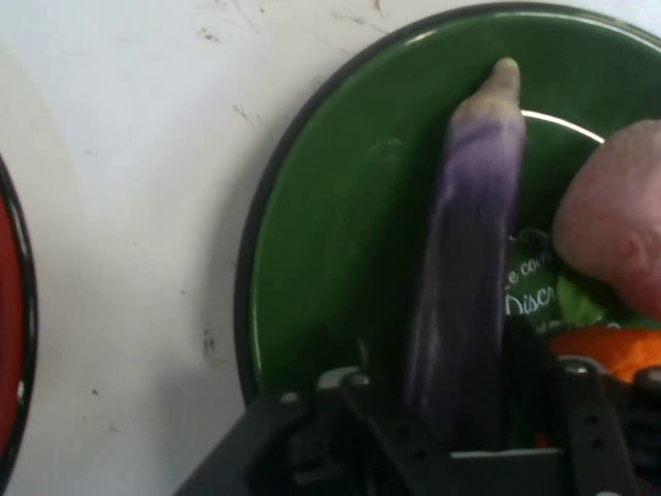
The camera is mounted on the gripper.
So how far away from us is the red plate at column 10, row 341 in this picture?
Depth: 173mm.
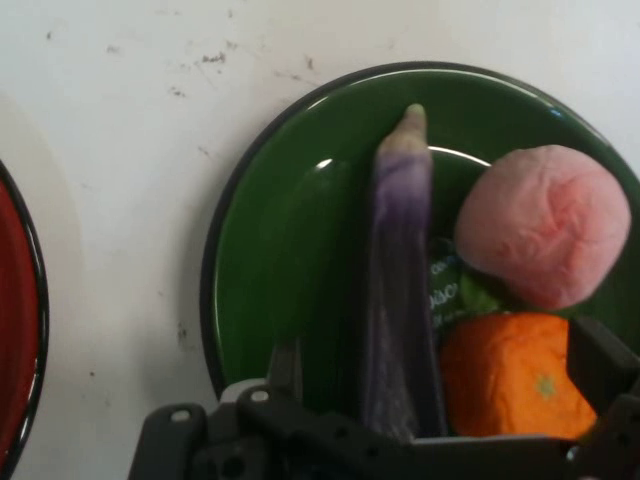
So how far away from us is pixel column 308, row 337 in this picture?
Depth: 274mm.
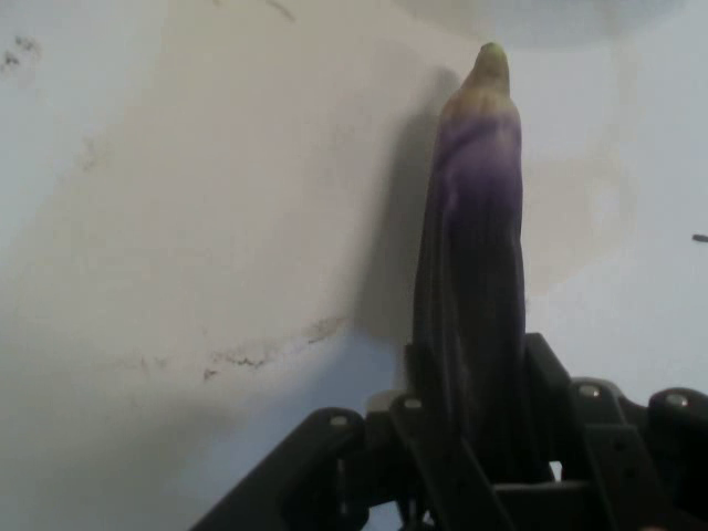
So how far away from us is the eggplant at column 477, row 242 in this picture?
Depth: 177mm.
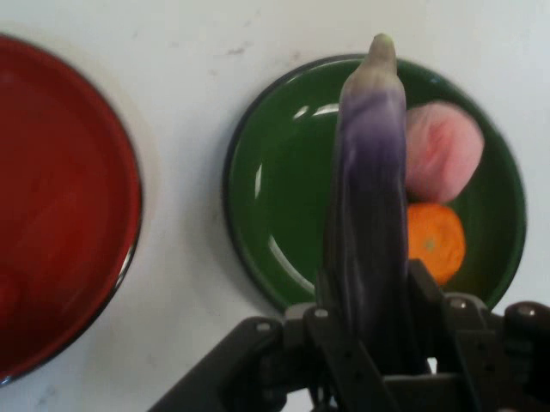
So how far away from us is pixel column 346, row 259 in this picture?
Depth: 167mm.
